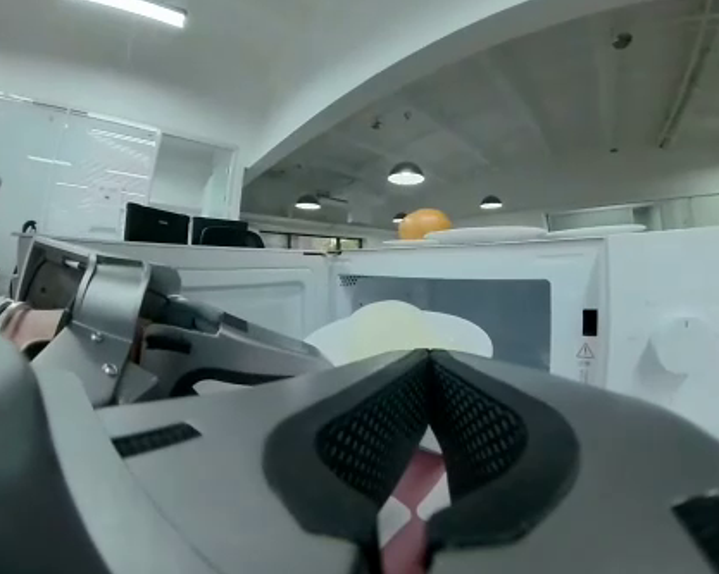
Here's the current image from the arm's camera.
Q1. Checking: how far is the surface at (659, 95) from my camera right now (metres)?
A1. 1.221 metres

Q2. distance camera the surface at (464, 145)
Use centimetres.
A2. 356.7 centimetres

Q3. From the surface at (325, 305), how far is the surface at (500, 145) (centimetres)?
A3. 452.4 centimetres

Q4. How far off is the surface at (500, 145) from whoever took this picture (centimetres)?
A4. 344.5 centimetres

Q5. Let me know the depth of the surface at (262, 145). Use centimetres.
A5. 270.0 centimetres

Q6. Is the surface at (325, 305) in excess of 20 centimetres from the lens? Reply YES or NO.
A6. YES

